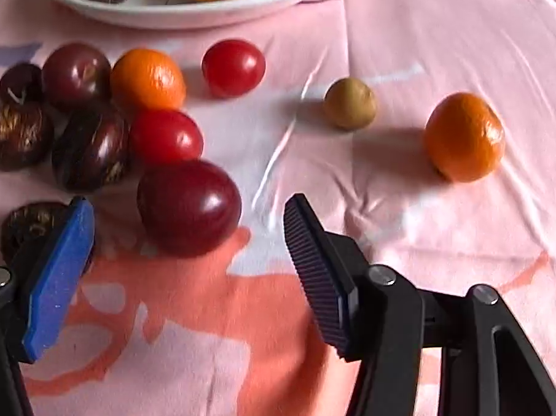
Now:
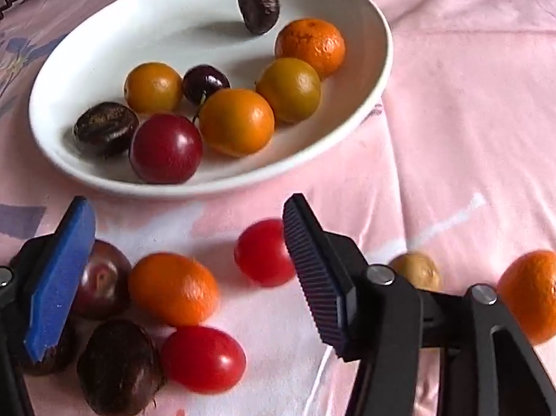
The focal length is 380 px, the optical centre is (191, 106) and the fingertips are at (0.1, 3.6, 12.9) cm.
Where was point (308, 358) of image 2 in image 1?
[258, 156]
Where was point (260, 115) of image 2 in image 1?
out of view
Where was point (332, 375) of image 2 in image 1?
[279, 173]
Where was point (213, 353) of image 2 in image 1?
[175, 130]
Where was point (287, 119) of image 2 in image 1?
out of view
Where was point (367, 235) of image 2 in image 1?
[316, 74]
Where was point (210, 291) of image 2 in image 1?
[178, 84]
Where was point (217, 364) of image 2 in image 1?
[178, 140]
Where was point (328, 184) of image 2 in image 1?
[286, 36]
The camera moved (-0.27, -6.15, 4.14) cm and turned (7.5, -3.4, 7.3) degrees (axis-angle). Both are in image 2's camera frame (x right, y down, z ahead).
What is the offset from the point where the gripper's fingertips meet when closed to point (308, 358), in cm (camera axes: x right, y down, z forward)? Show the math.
Same point in image 1: (258, 156)
Lens distortion: too large to triangulate
Depth by eye ~ 12.4 cm
Right of the camera ~ 4.7 cm
Down from the camera ~ 10.2 cm
From the fingertips = (right, down, depth) - fingertips = (4.7, 10.2, 12.4) - (0.1, 3.6, 12.9) = (4.6, 6.6, -0.5) cm
Between the fingers? no
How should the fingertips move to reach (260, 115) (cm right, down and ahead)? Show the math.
Same point in image 1: out of view, so can't triangulate
Depth by eye ~ 18.8 cm
Right of the camera = (x - centre x) * depth / focal length = (260 - 191) * 18.8 / 380 = 3.4 cm
Down from the camera = (y - centre y) * depth / focal length = (115 - 106) * 18.8 / 380 = 0.4 cm
From the fingertips = (right, down, depth) - fingertips = (3.4, 0.4, 18.8) - (0.1, 3.6, 12.9) = (3.3, -3.2, 5.9) cm
Between the fingers? no
